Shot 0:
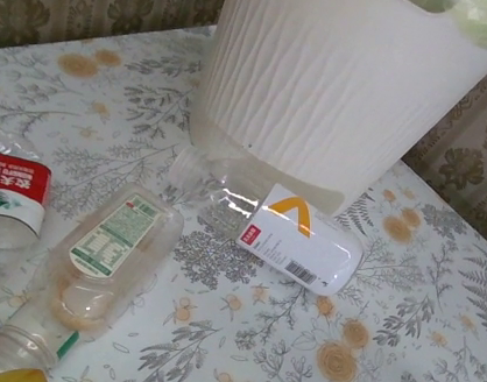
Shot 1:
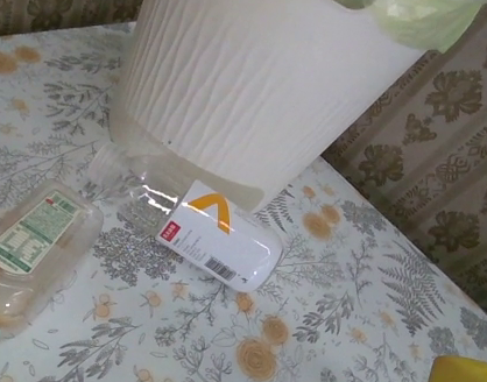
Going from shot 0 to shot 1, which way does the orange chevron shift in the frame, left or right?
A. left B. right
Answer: A
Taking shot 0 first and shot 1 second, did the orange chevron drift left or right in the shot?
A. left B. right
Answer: A
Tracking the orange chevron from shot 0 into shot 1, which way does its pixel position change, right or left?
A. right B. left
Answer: B
